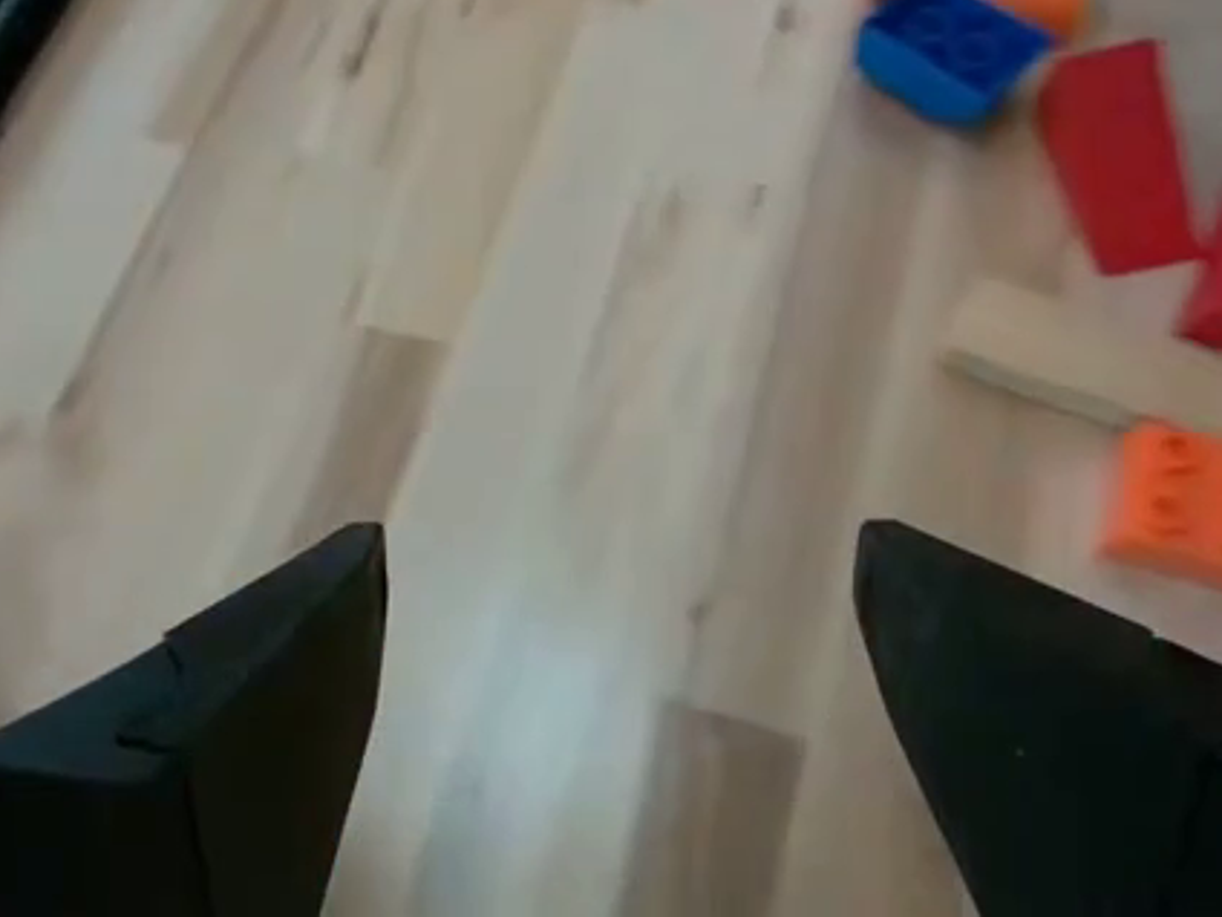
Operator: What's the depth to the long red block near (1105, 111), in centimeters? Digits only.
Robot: 26.9
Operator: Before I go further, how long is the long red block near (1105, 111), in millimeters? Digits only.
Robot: 64
